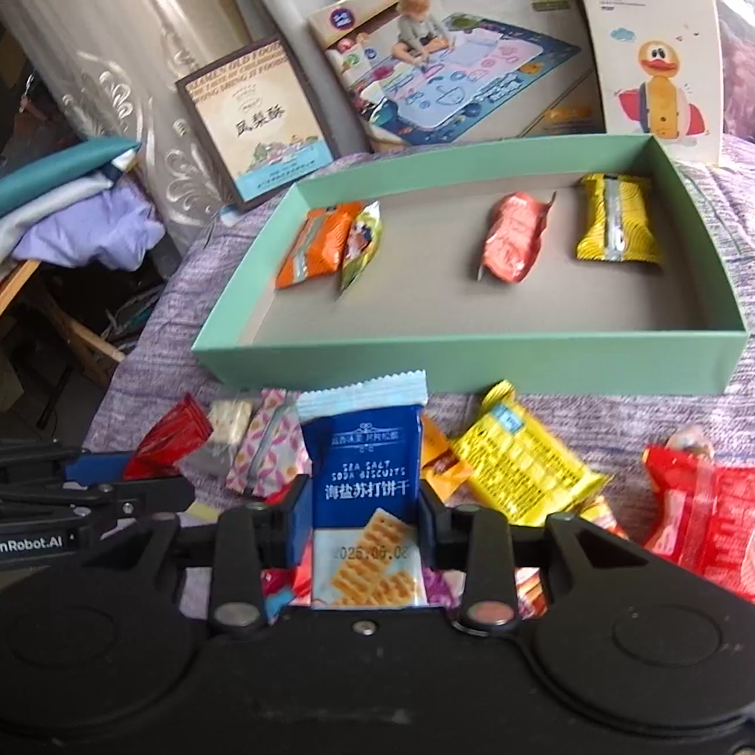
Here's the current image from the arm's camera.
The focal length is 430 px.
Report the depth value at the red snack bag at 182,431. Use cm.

20.6

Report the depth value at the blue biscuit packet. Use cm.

13.8

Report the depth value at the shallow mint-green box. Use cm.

23.0

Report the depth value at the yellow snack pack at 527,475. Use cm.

21.1

